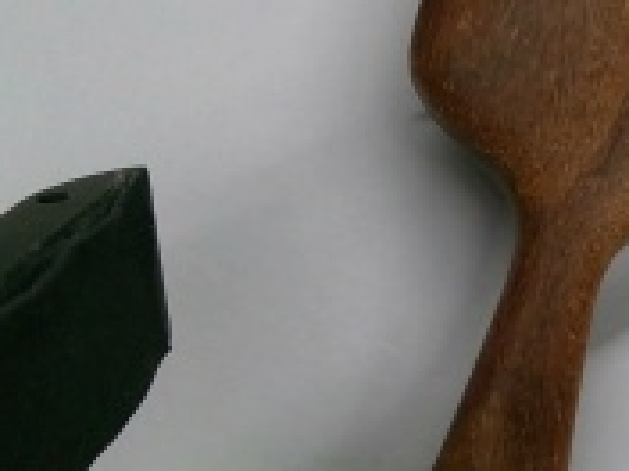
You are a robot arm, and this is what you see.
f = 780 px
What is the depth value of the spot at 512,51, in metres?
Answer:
Roughly 0.144 metres from the viewpoint.
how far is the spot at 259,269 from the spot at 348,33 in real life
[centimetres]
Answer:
They're about 6.2 centimetres apart.
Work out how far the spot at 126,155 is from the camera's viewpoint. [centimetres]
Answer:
The spot at 126,155 sits about 17.7 centimetres away.
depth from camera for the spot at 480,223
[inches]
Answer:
Somewhere near 6.7 inches.
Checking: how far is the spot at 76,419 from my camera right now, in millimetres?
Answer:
Maybe 79 millimetres.
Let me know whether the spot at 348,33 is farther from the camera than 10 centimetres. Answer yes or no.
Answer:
Yes
